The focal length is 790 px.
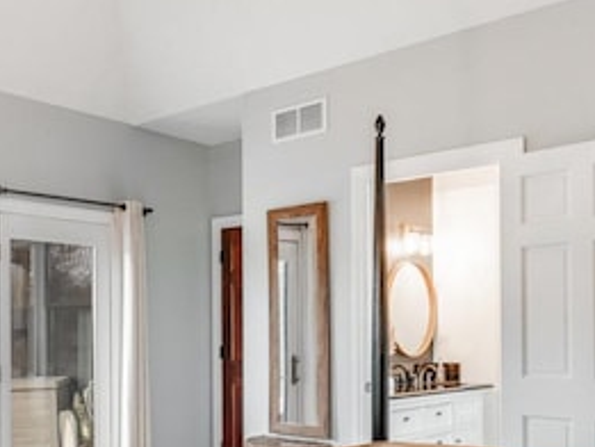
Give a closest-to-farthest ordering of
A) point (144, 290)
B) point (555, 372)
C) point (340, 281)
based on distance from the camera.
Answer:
point (555, 372) < point (340, 281) < point (144, 290)

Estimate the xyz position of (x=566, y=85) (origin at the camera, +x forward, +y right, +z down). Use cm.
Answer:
(386, 119, -60)

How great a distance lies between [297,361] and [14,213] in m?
1.95

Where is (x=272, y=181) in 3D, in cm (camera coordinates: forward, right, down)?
(487, -17, -24)

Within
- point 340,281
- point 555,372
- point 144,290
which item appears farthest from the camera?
point 144,290

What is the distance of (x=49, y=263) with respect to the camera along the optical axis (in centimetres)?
490

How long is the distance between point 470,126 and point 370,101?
2.00 feet

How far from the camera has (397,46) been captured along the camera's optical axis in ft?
14.4

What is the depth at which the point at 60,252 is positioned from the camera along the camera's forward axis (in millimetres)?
4980

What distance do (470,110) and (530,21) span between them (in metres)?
0.46

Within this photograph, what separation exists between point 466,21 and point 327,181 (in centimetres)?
109

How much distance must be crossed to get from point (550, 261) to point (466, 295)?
194 cm

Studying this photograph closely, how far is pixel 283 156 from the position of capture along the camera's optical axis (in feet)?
15.8

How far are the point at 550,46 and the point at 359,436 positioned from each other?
2.15m

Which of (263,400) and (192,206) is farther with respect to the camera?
(192,206)

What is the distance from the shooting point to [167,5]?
471 cm

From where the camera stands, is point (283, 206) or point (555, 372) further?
point (283, 206)

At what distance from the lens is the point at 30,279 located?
4.78 m

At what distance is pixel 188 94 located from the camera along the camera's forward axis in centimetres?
512

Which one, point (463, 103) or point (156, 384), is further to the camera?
point (156, 384)

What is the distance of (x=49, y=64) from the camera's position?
15.8 feet

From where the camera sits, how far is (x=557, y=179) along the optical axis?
372cm

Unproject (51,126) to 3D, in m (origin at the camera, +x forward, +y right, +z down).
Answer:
(5.02, -1.59, -0.62)
